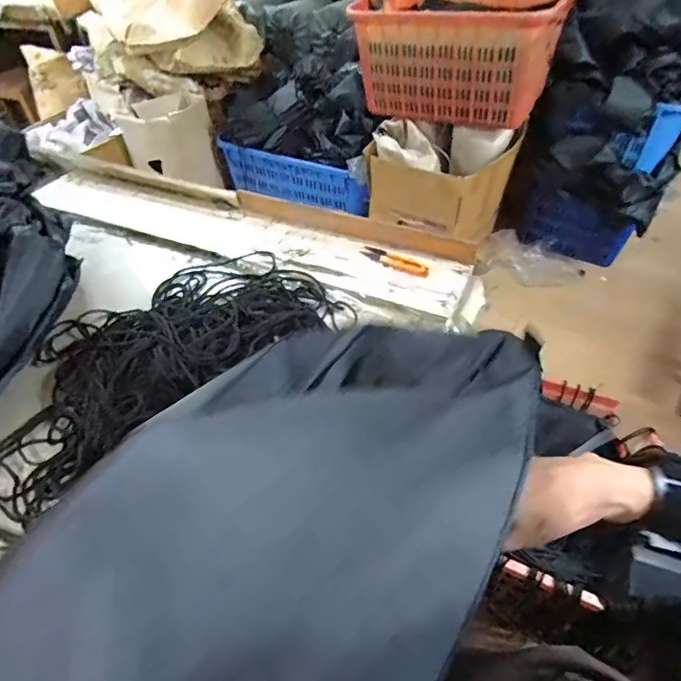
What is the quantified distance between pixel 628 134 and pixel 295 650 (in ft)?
5.100

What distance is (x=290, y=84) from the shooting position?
1604 mm

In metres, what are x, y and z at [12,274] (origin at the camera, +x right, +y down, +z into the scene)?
(-0.337, -0.068, 0.477)

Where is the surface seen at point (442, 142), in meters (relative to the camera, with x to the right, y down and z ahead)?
(0.316, -0.614, 1.445)

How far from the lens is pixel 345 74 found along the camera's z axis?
66.21 inches

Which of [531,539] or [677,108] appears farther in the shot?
[677,108]

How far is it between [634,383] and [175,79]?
1.818 meters

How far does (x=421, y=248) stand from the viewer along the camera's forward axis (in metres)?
0.625

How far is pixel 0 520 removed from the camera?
41.1cm

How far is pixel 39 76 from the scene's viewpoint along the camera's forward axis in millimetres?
1811

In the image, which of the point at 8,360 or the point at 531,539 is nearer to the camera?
the point at 531,539

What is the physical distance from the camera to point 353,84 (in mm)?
1634

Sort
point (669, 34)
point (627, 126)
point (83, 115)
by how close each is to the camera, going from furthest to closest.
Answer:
1. point (83, 115)
2. point (627, 126)
3. point (669, 34)

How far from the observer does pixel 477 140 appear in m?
1.469

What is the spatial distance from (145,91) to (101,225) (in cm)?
122.7

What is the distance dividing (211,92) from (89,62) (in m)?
0.422

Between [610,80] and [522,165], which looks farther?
[522,165]

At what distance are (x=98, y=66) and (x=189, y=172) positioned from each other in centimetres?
48.6

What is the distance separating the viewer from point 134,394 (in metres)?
0.466

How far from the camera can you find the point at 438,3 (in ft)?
4.610

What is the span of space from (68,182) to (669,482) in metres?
0.932

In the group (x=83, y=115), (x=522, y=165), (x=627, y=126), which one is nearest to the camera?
(x=627, y=126)

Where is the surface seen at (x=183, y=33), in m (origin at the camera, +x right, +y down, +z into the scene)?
(-0.504, -0.985, 1.493)
